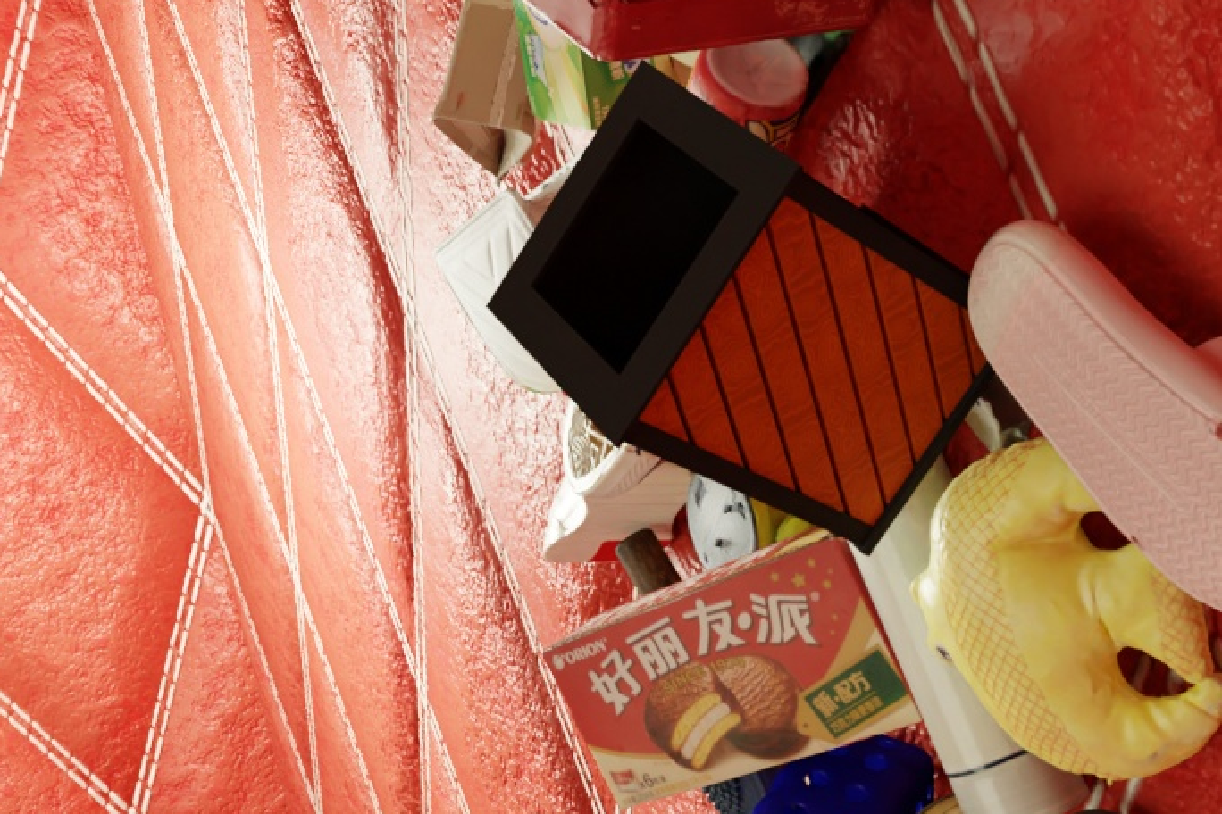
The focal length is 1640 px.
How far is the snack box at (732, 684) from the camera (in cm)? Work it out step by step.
Opposite edges: (581, 736), (878, 621)
True size: about 18.8 cm
Apparent size = sqrt((878 - 581)^2 + (736 - 621)^2) = 318 px
Depth = focal length * true size / apparent size = 1640 * 18.8 / 318 = 97.0 cm
